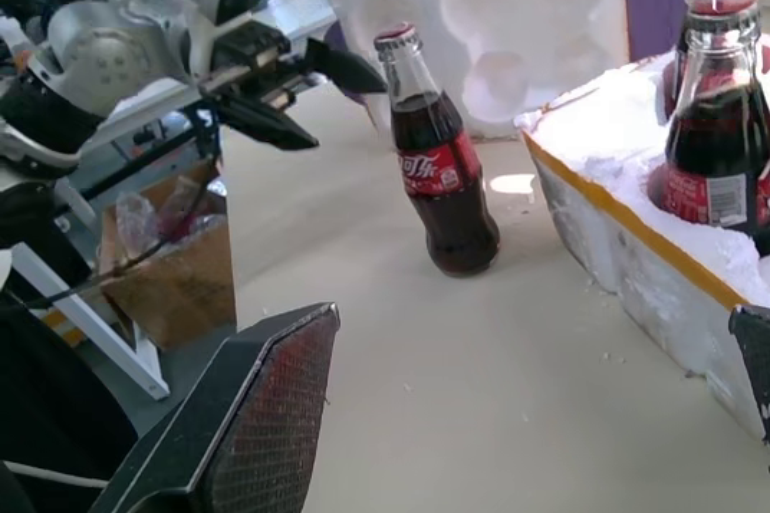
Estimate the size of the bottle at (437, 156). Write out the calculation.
Physical span ≈ 17.3 cm
Edge pixels: (402, 24), (468, 273)
Span in pixels = √((468 − 402)² + (273 − 24)²) = 258 px
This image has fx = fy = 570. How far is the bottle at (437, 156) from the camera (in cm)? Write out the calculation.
Depth = focal length × physical span / span in pixels = 570 × 17.3 / 258 = 38.2 cm
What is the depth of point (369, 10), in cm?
49.2
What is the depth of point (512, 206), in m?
0.488
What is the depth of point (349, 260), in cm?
48.8
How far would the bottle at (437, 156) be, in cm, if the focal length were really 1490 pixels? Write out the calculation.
Depth = focal length × physical span / span in pixels = 1490 × 17.3 / 258 = 99.9 cm
